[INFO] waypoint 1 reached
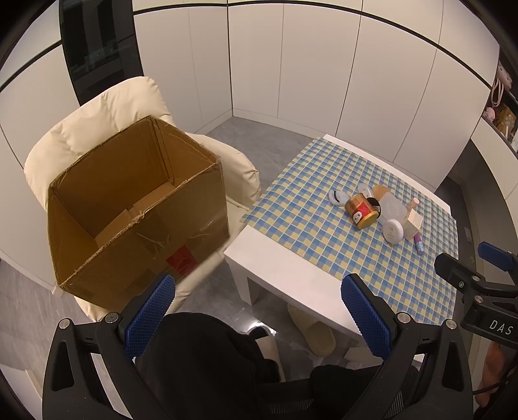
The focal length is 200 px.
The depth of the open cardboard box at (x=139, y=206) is 472 millimeters.
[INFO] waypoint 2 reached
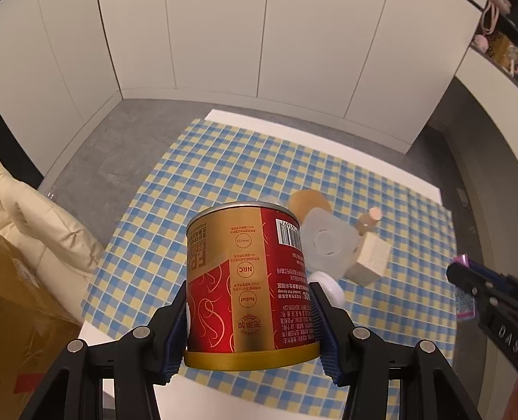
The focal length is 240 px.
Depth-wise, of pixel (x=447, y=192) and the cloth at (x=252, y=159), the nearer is the cloth at (x=252, y=159).
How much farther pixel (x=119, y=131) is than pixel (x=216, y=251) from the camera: 992 millimeters.
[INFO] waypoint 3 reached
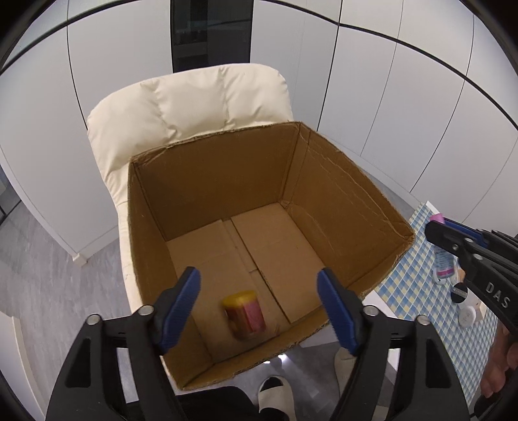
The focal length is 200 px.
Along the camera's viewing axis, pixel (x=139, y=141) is 336 millimeters out.
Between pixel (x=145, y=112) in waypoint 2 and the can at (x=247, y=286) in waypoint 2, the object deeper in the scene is pixel (x=145, y=112) in waypoint 2.
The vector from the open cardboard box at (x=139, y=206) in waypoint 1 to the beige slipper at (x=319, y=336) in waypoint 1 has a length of 743 millimeters.
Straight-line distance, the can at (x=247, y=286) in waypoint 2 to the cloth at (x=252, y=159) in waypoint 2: 342 millimeters.
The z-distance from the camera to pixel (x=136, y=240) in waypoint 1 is 218 millimeters.
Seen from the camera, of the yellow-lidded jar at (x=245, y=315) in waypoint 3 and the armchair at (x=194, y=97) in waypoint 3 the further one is the armchair.
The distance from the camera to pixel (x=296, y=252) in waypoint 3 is 406 millimeters.
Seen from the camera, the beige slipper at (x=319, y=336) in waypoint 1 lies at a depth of 624 millimeters.
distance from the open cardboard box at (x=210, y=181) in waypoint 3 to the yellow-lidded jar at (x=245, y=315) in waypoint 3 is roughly 229 millimeters
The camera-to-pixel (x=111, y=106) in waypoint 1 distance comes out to 412 millimeters.
